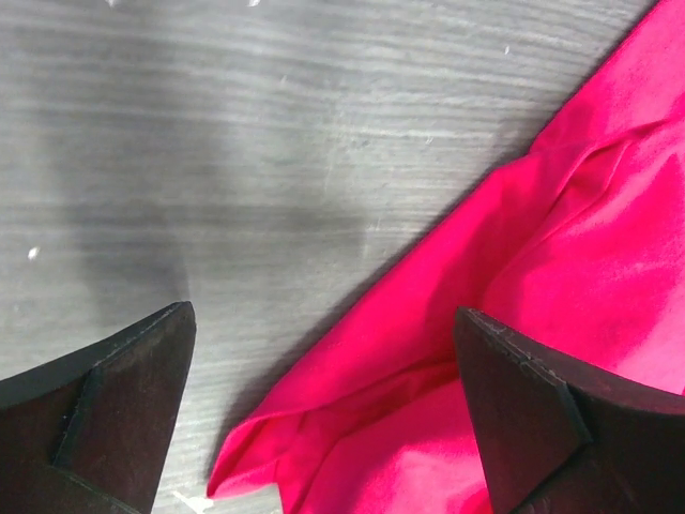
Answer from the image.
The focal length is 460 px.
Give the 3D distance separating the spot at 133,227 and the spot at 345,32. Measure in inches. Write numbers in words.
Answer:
three inches
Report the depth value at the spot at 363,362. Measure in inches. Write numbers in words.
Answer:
seven inches
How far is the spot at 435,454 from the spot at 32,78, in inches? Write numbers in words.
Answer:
six inches
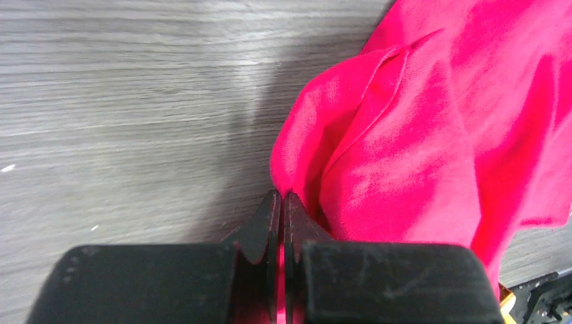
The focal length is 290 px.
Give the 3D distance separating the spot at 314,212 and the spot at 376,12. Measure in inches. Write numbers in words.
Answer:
four inches
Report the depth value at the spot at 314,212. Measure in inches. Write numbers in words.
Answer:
six inches
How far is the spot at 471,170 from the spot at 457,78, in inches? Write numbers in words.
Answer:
two inches
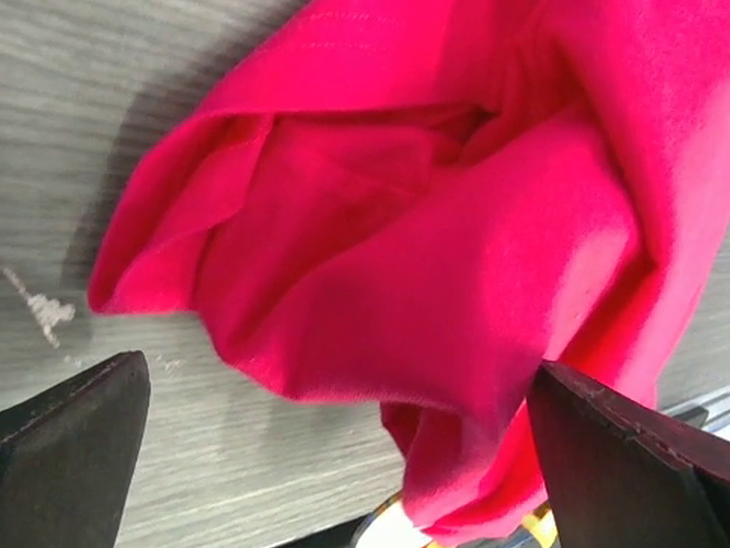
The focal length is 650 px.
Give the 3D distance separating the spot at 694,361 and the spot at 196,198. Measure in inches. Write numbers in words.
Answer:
twenty inches
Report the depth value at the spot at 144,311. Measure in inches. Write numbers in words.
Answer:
six inches
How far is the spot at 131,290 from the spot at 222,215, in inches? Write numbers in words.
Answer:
one inch
